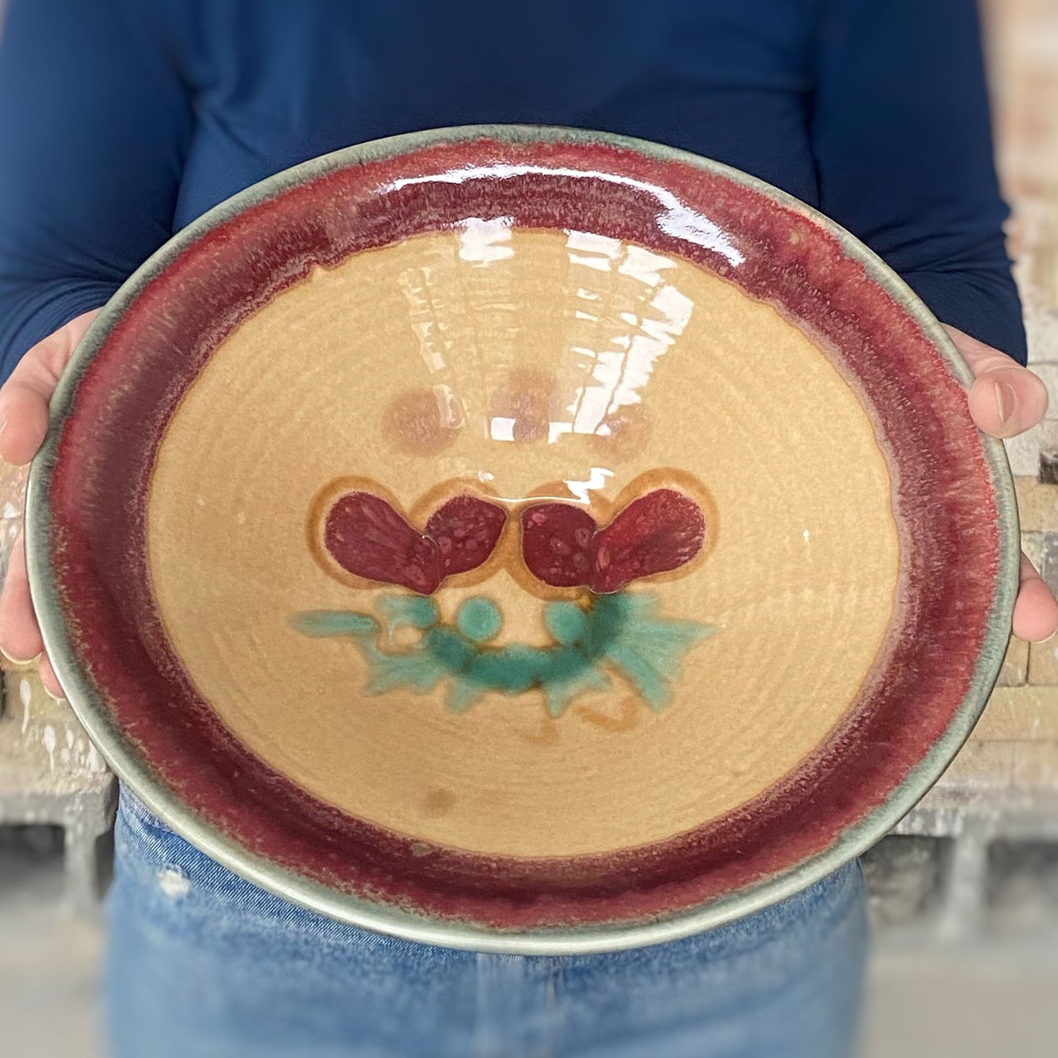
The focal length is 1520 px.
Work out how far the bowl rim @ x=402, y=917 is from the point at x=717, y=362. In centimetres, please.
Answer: About 22.6 centimetres.
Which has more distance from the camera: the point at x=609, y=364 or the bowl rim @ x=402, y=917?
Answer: The point at x=609, y=364 is more distant.
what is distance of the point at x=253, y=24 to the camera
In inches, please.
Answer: Maybe 24.9 inches.
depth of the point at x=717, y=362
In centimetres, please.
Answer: Around 55.3 centimetres.
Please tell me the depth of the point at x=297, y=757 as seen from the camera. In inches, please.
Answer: About 19.9 inches from the camera.
